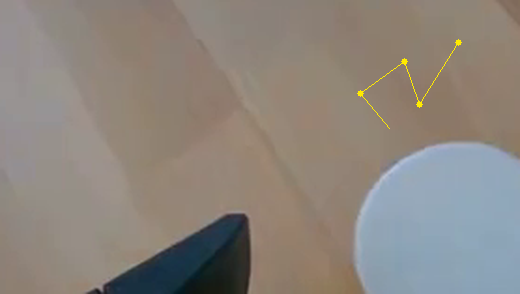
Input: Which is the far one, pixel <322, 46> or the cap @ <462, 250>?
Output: pixel <322, 46>
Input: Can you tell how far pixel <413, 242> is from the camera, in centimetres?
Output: approx. 12.9 cm
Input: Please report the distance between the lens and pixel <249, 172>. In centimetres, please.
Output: approx. 20.9 cm
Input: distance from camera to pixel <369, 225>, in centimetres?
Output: approx. 13.3 cm
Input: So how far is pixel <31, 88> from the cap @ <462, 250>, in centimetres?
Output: approx. 17.4 cm
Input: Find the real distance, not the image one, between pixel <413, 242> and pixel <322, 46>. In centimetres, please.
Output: approx. 10.6 cm
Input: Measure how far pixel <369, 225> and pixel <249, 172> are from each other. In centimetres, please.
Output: approx. 8.1 cm
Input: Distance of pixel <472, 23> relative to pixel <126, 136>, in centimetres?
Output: approx. 12.9 cm
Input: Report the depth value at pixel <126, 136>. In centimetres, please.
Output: approx. 22.2 cm
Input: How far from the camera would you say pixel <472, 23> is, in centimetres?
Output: approx. 20.8 cm
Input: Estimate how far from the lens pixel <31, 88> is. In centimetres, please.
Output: approx. 23.6 cm
